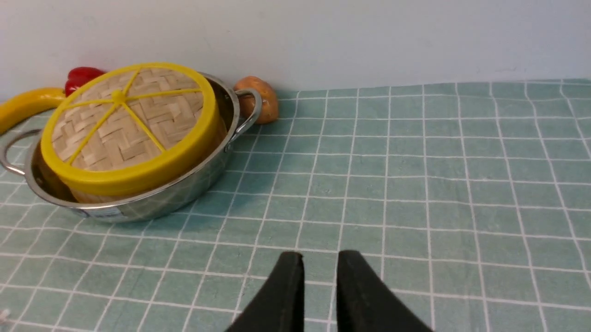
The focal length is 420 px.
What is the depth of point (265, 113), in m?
0.612
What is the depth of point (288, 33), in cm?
61.9
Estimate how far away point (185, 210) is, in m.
0.536
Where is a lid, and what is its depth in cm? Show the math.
Pixel: (136, 118)
Opposite edges: (42, 153), (216, 105)
Size in pixels = sqrt((216 - 42)^2 + (153 - 105)^2) = 180 px
Physical size ≈ 22.2 cm
Distance = focal length * physical size / size in pixels = 420 * 22.2 / 180 = 51.8 cm
